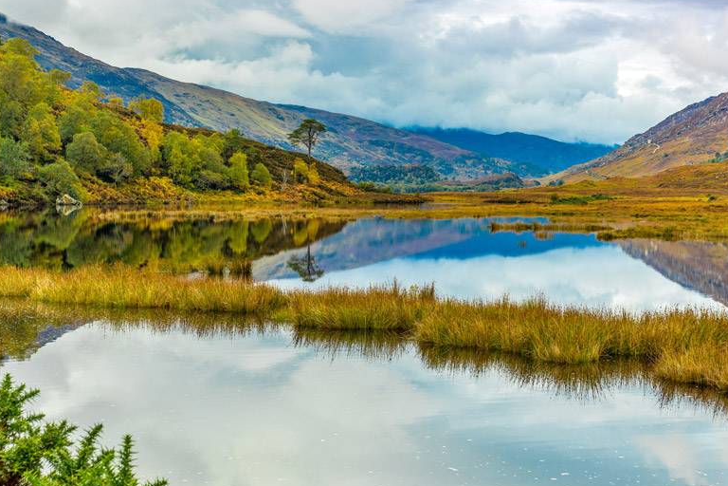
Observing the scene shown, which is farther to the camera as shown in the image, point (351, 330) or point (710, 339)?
point (351, 330)

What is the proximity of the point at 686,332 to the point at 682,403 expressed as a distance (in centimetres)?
386

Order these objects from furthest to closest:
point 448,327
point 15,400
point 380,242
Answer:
point 380,242, point 448,327, point 15,400

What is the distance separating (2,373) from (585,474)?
11831mm

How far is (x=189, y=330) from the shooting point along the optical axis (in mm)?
17615

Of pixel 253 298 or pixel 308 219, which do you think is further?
pixel 308 219

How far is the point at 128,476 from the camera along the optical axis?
548cm

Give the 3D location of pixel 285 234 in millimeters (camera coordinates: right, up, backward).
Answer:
(-7398, 774, -55480)

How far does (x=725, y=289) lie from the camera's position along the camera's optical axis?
2782 centimetres

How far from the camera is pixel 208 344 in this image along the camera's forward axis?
16.1 metres

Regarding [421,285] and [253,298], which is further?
[421,285]

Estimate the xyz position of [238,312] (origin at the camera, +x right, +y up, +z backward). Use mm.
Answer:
(-4290, -2371, -20155)

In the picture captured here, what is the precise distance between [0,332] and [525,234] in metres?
49.2

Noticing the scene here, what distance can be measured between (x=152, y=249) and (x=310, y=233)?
66.5ft

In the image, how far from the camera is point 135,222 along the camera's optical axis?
6374cm

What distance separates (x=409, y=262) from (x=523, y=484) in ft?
103

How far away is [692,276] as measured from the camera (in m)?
32.0

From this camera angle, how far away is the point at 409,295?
67.6 ft

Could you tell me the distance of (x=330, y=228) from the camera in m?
65.6

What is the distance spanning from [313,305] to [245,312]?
9.05 ft

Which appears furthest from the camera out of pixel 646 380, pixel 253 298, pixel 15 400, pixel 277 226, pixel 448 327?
pixel 277 226

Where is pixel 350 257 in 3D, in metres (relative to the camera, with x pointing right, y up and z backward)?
(-0.98, -1.03, -41.65)

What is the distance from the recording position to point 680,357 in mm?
13585
